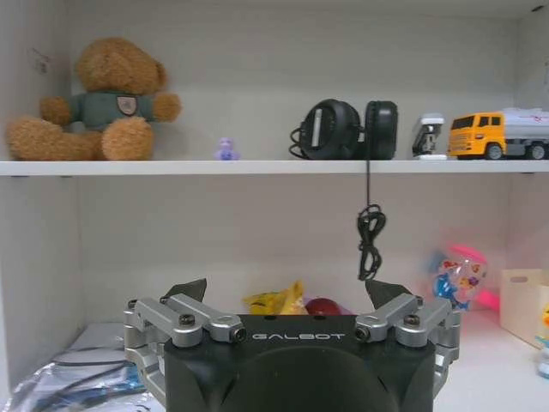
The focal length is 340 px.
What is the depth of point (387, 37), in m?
0.713
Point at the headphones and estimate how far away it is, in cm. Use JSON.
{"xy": [330, 130], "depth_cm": 50.1}
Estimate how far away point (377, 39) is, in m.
0.712
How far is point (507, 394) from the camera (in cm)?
49.2
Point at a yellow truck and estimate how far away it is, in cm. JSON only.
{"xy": [509, 132], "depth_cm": 58.9}
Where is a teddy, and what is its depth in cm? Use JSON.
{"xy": [123, 79], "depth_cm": 56.6}
